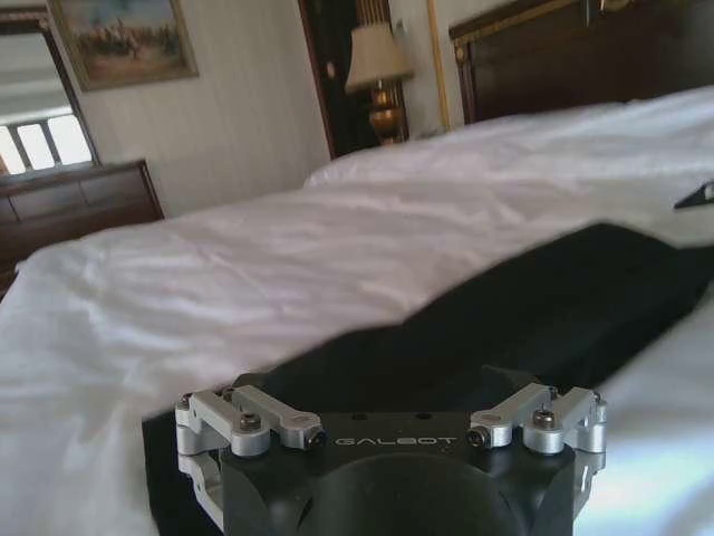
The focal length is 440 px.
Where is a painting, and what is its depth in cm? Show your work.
Location: (123, 41)
Opposite edges: (67, 45), (185, 29)
Span in the image = √((185 − 67)² + (45 − 29)²) = 119 px
Physical span ≈ 78.6 cm
Depth = focal length × physical span / span in the image = 440 × 78.6 / 119 = 290.6 cm
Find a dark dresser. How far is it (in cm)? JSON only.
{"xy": [56, 207], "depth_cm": 262.7}
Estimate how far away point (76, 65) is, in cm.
293.4
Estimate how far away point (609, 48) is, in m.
1.704
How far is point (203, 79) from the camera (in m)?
3.360
